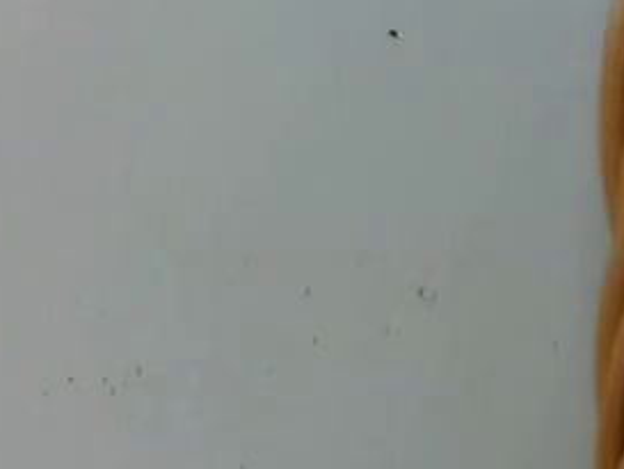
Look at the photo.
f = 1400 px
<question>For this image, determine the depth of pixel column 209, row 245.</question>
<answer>around 21.4 cm</answer>
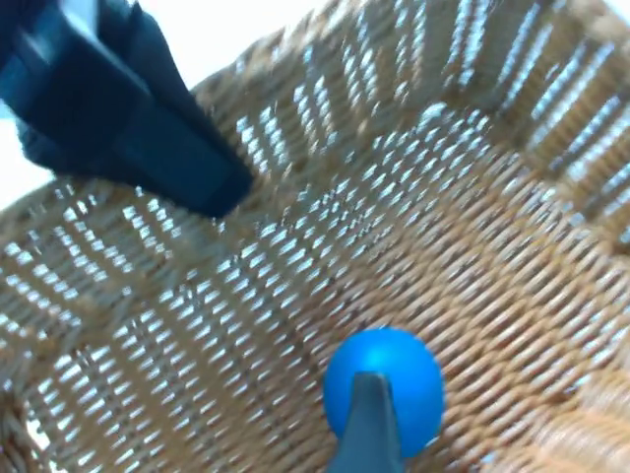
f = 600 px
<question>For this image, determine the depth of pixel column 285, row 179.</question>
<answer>around 25.9 cm</answer>
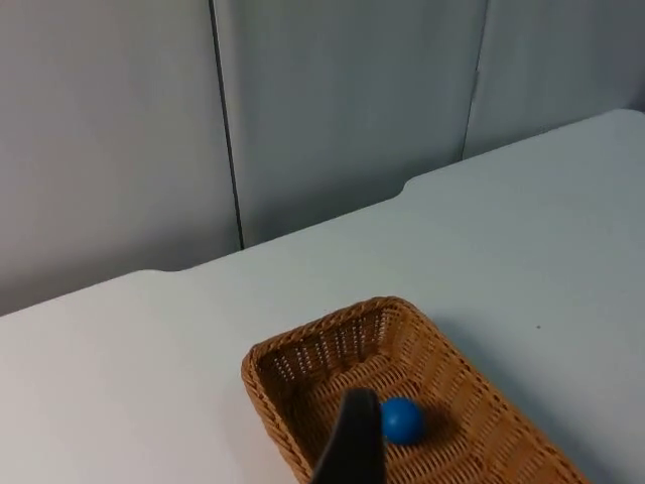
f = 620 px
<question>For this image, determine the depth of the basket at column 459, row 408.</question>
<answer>around 59.1 cm</answer>
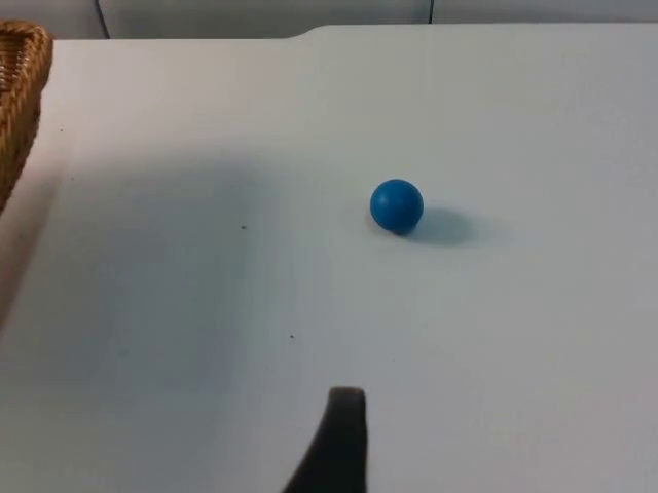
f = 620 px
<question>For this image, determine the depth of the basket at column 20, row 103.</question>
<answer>around 44.1 cm</answer>
